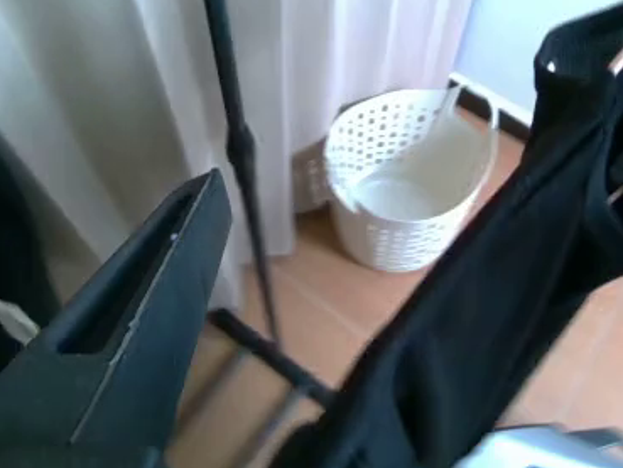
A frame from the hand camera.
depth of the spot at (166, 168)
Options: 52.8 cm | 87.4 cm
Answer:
87.4 cm
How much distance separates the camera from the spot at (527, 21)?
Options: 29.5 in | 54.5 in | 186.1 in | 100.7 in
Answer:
54.5 in
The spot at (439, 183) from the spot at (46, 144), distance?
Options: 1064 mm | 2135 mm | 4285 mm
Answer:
1064 mm
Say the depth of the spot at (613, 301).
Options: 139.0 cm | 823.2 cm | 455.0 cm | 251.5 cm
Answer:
139.0 cm
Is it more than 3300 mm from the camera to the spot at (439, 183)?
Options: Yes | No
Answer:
No
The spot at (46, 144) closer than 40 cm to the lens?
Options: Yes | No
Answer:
No
